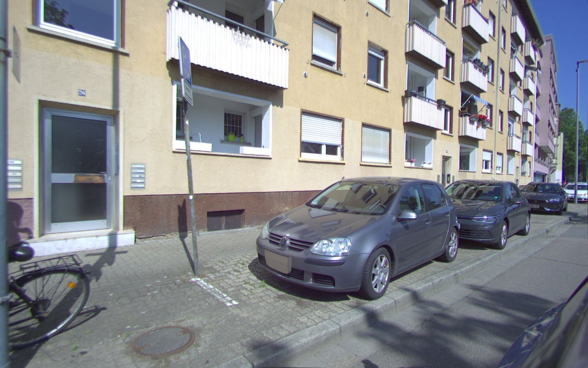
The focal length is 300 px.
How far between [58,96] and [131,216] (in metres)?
2.30

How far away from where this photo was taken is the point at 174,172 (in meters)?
6.37

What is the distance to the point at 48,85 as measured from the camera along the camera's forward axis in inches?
197

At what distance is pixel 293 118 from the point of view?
27.8 ft

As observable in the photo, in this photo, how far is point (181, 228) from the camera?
21.3ft

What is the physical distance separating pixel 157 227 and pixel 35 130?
2.54 metres

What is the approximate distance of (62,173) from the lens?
5342 mm

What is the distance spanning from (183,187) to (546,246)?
8.80m

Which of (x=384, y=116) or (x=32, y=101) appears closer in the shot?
(x=32, y=101)

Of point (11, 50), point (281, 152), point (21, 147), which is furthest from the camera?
point (281, 152)

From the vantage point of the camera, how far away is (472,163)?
18.1 m

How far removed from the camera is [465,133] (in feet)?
52.0

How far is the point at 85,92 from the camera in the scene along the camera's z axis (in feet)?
17.5

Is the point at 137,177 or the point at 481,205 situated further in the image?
the point at 481,205

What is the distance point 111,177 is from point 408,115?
10.6 meters

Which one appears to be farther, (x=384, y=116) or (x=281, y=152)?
(x=384, y=116)

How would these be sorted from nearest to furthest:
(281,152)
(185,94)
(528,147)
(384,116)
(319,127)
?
(185,94) < (281,152) < (319,127) < (384,116) < (528,147)

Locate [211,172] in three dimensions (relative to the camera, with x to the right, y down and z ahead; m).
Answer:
(-1.79, -0.17, 6.91)

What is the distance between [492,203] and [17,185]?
353 inches

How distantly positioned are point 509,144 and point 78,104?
26.3 m

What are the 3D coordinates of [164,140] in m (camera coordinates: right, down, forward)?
(-2.56, -0.79, 6.22)

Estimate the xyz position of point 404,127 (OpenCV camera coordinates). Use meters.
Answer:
(4.66, -2.08, 12.40)

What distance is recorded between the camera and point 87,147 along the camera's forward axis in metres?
5.59
